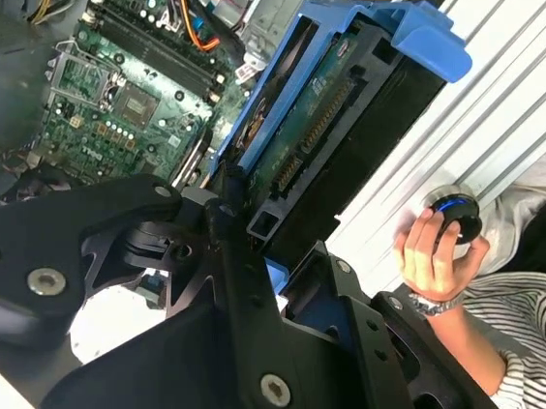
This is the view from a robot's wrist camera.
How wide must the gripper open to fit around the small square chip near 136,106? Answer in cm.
About 4.1 cm.
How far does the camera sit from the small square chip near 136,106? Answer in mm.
About 444 mm.
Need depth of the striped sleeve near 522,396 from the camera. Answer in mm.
About 625 mm.
